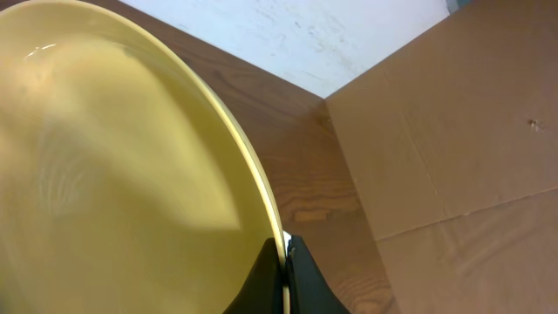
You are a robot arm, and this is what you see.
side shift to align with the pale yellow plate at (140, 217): 57 mm left
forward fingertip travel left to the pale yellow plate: 24 mm
